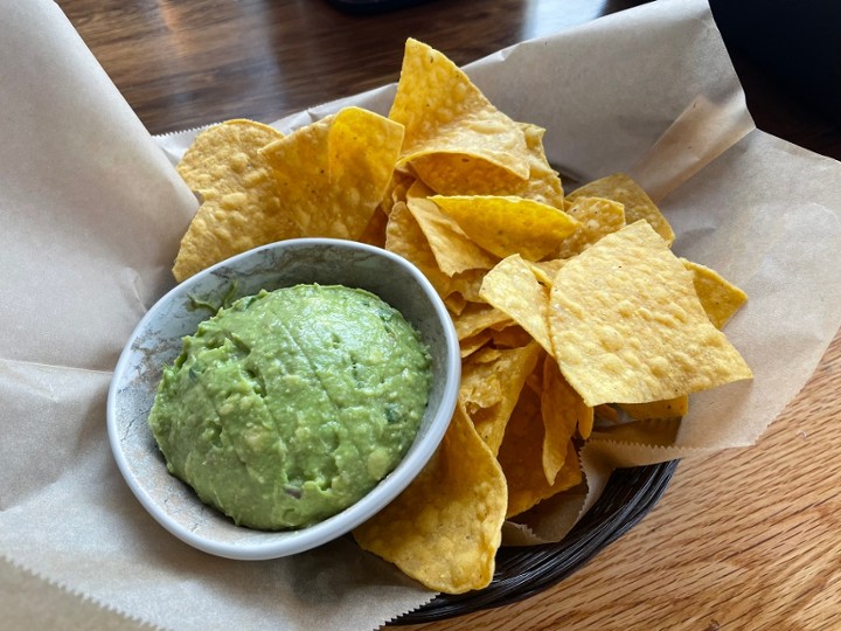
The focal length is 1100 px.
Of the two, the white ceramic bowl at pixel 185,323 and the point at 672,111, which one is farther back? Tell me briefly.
The more distant is the point at 672,111.
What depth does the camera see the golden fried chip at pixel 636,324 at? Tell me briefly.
Roughly 36.0 centimeters from the viewpoint.
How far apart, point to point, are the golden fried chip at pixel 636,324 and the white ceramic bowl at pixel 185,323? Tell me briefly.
I get 15.5 centimeters.
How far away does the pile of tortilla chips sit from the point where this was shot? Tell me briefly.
The pile of tortilla chips sits about 35.3 centimeters away.
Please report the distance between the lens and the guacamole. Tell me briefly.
I'd say 33.2 centimeters.
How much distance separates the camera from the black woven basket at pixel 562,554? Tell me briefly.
Its depth is about 34.3 centimeters.
